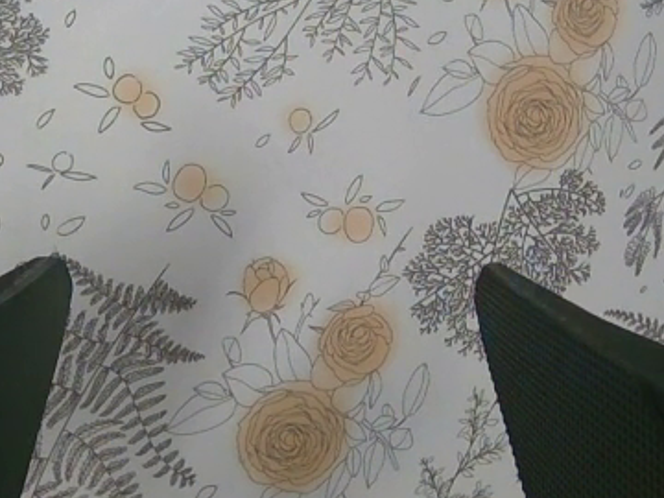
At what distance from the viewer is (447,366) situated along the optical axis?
0.28m

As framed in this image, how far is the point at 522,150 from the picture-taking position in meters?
0.27

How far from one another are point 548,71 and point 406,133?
59 mm

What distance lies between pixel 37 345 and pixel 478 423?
19.2 cm

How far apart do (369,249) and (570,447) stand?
156mm

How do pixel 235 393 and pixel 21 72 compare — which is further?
pixel 235 393

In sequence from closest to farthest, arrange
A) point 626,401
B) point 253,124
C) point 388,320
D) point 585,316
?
point 626,401 < point 585,316 < point 253,124 < point 388,320

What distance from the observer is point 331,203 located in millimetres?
252

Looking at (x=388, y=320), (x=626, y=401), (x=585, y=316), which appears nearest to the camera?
(x=626, y=401)

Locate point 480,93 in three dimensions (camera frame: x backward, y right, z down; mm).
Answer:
(-260, 53, -56)

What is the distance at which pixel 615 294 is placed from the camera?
0.29 m

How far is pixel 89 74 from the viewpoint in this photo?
0.22 m

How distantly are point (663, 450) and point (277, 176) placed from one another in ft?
0.58

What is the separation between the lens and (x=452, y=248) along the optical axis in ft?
0.88

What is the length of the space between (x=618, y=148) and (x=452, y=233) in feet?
0.24

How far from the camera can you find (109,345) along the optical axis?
0.788 feet

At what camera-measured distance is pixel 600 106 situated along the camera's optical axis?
0.28 m

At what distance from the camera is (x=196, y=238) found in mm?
242

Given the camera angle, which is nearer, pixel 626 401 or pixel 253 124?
pixel 626 401

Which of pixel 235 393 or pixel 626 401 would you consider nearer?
pixel 626 401

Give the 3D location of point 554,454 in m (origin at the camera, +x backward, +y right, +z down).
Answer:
(-0.114, 0.033, 0.030)

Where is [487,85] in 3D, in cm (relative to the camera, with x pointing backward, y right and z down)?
(-26.1, 5.6, -5.9)
